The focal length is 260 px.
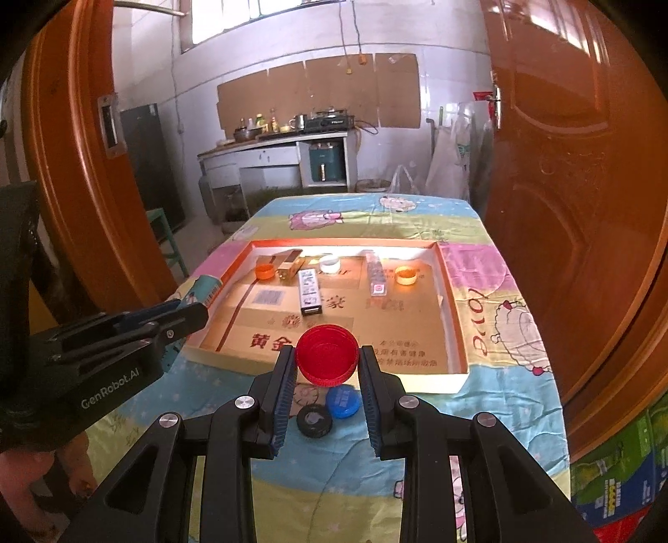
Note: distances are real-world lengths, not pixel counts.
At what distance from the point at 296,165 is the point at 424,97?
1189mm

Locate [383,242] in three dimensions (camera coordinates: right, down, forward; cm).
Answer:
(8.0, -6.5, 37.3)

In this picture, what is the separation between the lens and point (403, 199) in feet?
1.980

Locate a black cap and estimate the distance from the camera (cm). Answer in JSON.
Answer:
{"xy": [314, 420], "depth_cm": 19.3}

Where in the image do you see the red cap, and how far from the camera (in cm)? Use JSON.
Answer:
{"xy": [328, 355], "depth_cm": 12.1}

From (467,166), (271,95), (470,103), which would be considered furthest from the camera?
(271,95)

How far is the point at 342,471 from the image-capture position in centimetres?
16.4

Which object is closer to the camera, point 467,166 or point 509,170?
point 509,170

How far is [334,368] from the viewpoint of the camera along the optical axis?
0.387 ft

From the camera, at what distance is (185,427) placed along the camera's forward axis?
63 millimetres

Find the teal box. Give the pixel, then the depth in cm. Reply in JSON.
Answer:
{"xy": [205, 287], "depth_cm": 17.9}

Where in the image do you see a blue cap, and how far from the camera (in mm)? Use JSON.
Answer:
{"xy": [342, 402], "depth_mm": 203}

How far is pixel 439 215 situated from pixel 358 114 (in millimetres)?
1711

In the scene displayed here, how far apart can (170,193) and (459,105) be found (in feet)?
9.531

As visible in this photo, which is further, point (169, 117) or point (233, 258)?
point (169, 117)

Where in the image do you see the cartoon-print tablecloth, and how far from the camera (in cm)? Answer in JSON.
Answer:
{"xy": [501, 376], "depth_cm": 20.7}

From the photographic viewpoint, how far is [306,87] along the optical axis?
5.421 ft

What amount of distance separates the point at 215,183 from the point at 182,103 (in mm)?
1226

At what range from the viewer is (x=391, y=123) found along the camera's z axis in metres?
1.707

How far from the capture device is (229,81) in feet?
5.526

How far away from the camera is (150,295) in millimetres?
337

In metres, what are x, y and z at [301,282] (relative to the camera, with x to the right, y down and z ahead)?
(-0.036, -0.004, 0.329)
